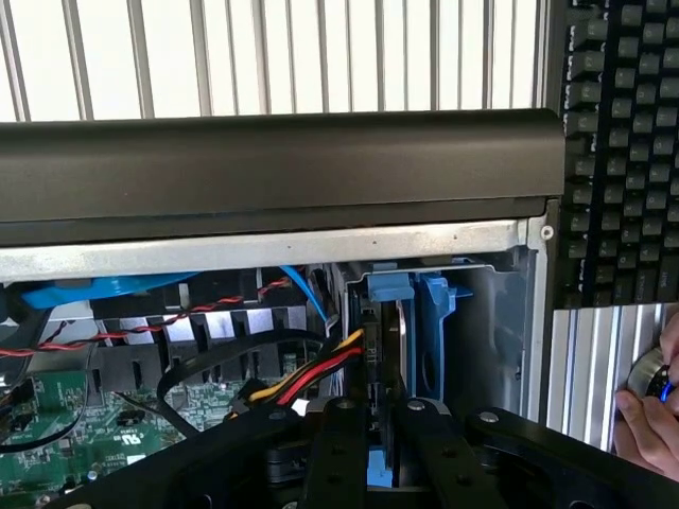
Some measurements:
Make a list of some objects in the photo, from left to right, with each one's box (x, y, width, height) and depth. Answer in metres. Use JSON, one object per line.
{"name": "green circuit board", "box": [0, 372, 242, 137], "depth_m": 0.301}
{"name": "blue plastic drive bracket", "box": [367, 273, 48, 29], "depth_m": 0.154}
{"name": "blue plastic drive bracket", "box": [411, 273, 61, 127], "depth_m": 0.182}
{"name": "black keyboard", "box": [557, 0, 122, 309], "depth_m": 0.297}

